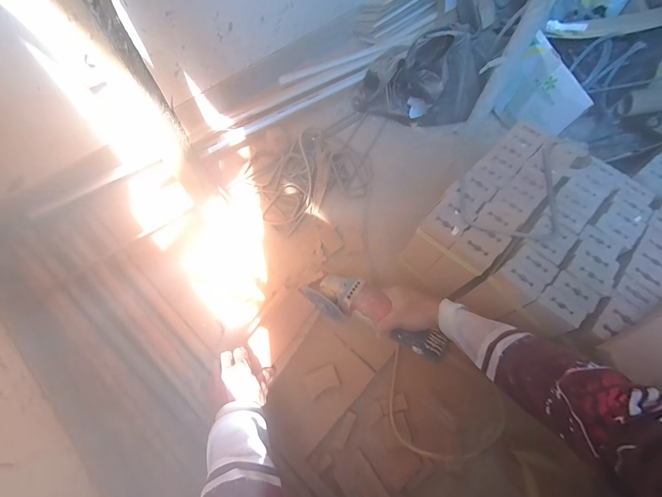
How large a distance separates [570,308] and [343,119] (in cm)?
73.3

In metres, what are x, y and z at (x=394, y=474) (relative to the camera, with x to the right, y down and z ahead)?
(0.112, 0.400, 0.543)

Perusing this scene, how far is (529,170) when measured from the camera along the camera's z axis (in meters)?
0.57

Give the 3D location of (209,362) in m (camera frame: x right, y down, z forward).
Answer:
(-0.234, 0.221, 0.593)

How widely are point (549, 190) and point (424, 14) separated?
36.42 inches

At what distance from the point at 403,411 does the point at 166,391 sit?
44.2 cm

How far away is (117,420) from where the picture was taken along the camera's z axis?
54.0cm

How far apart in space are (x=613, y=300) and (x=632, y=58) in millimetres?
726

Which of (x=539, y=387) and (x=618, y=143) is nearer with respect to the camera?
(x=539, y=387)

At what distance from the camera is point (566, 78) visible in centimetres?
70.4

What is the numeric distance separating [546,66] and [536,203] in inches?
17.56

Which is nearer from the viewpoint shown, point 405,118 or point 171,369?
point 171,369

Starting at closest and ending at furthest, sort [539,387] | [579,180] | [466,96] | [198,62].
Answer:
[539,387] < [579,180] < [198,62] < [466,96]

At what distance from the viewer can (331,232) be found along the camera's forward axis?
0.73 meters

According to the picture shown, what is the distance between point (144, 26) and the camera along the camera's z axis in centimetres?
63.0

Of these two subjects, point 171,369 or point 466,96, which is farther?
point 466,96

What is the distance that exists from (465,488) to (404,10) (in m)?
1.34

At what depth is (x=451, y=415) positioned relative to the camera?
0.59 meters

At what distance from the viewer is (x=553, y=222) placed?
522 mm

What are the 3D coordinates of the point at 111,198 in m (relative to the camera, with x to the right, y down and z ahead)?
(-0.546, -0.124, 0.765)

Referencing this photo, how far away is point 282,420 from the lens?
21.66 inches

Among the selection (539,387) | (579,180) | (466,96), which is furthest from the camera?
(466,96)

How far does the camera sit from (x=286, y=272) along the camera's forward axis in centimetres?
71.0
